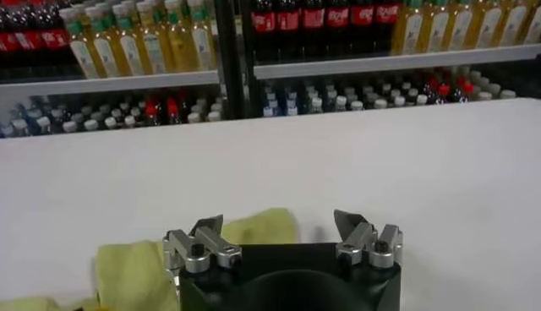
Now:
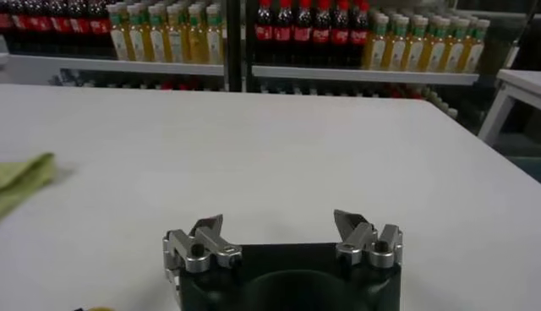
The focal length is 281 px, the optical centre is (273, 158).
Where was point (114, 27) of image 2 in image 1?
[73, 37]
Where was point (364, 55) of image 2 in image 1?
[395, 36]
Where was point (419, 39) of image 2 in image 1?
[466, 7]
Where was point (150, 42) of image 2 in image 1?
[121, 52]
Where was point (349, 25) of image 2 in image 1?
[375, 0]
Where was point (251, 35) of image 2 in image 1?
[248, 28]
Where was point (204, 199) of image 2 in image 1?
out of view
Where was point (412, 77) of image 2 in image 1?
[457, 57]
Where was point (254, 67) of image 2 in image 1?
[255, 68]
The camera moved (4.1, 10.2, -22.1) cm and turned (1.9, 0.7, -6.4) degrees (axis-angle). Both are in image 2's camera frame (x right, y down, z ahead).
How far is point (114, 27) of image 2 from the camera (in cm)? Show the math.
In image 1: (73, 37)
Lens distortion: small
Without the rotation = (73, 37) rotated by (-1.9, -0.7, 6.4) degrees = (85, 25)
Disparity in x = 85 - 114 = -29 px
Pixels from centre = 85 - 273 = -188 px
Depth = (focal length × move right - pixels from centre × move ahead) / disparity = (281 × 4.1 - (-188) × (-22.1)) / (-29) = (1152.1 - 4154.8) / (-29) = -3002.7 / (-29) = 103.5 cm
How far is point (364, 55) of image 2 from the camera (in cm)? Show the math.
In image 1: (395, 36)
Lens distortion: small
Without the rotation = (395, 36) rotated by (-1.9, -0.7, 6.4) degrees = (401, 61)
Disparity in x = 401 - 364 = 37 px
Pixels from centre = 401 - 273 = 128 px
Depth = (focal length × move right - pixels from centre × move ahead) / disparity = (281 × 4.1 - 128 × (-22.1)) / 37 = (1152.1 - (-2828.8)) / 37 = 3980.9 / 37 = 107.6 cm
